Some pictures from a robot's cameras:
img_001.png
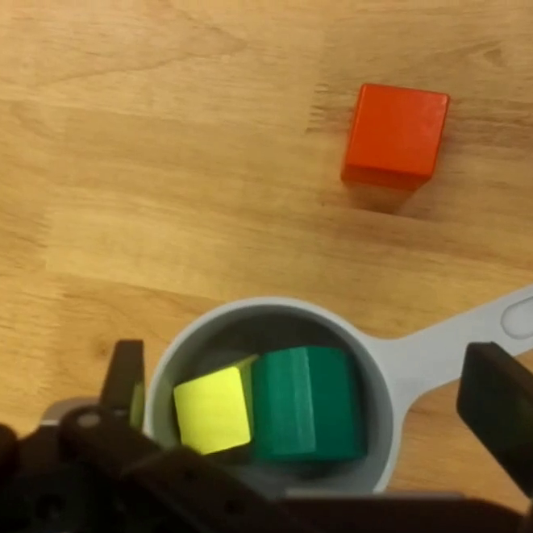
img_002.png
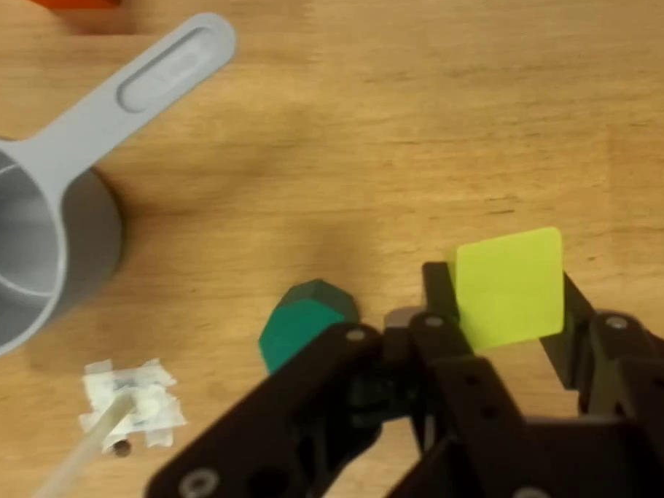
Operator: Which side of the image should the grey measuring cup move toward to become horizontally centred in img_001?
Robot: Left.
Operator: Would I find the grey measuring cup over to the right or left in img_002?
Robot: Left.
